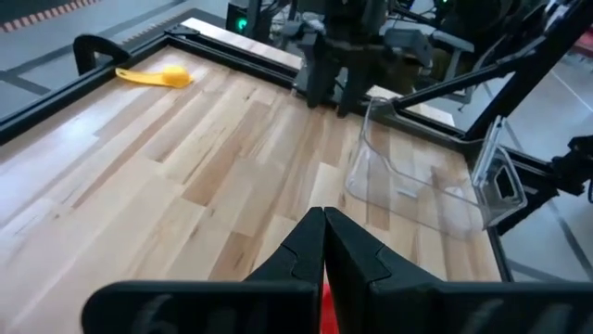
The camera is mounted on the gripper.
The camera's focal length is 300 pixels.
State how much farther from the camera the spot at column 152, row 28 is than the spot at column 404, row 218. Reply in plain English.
Subtracting the depth of the spot at column 404, row 218 from that of the spot at column 152, row 28 gives 2.117 m.

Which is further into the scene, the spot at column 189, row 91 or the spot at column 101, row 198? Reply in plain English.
Ranking the spot at column 189, row 91 and the spot at column 101, row 198 by depth, the farther comes out as the spot at column 189, row 91.

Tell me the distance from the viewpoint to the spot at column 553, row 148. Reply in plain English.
Looking through the camera, the spot at column 553, row 148 is about 2.899 m away.

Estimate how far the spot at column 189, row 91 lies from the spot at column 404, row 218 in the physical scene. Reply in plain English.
The spot at column 404, row 218 and the spot at column 189, row 91 are 0.461 m apart.

